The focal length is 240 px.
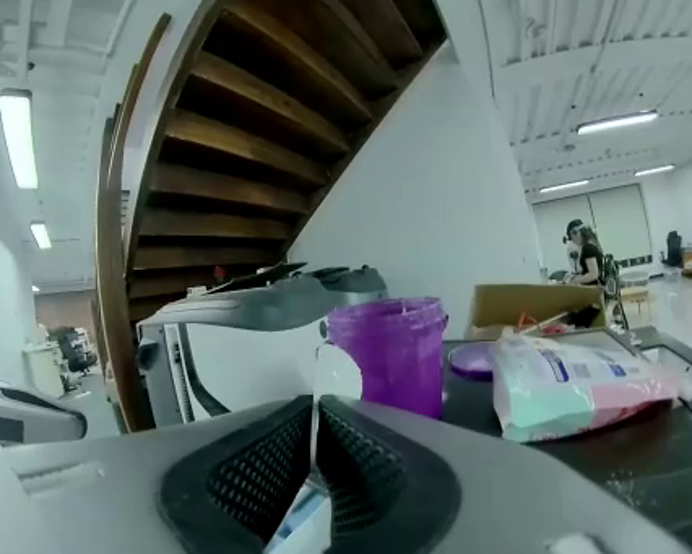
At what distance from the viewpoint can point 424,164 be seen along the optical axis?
1.488 metres

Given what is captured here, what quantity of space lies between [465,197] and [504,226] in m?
0.301

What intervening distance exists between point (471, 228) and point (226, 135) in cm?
148.3

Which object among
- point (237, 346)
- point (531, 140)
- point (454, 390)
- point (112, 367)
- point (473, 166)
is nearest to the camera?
point (454, 390)

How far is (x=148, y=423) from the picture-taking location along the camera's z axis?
1.065 metres

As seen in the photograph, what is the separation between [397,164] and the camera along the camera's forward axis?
1.546m

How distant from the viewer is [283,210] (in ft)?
5.436

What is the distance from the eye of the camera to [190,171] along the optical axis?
106.6 cm

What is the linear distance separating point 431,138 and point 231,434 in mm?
1778

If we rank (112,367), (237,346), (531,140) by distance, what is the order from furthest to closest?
(531,140) > (112,367) > (237,346)

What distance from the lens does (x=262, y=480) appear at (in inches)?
2.42

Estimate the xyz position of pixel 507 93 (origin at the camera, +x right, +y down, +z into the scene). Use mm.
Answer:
(1513, -1666, 1744)

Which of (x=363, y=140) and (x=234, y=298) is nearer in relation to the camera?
(x=234, y=298)

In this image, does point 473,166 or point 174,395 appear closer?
point 174,395

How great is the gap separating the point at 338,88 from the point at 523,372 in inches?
57.92

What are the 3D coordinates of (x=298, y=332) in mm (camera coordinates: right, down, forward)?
(-122, 142, 609)

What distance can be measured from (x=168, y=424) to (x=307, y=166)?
1.580m

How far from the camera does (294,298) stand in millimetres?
647

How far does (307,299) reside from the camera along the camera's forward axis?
69.4 cm

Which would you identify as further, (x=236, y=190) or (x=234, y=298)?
(x=236, y=190)

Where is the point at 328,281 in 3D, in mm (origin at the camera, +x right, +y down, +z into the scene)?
(-87, 25, 1249)

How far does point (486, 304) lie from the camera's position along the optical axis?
3.225ft

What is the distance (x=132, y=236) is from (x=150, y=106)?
68.9 centimetres
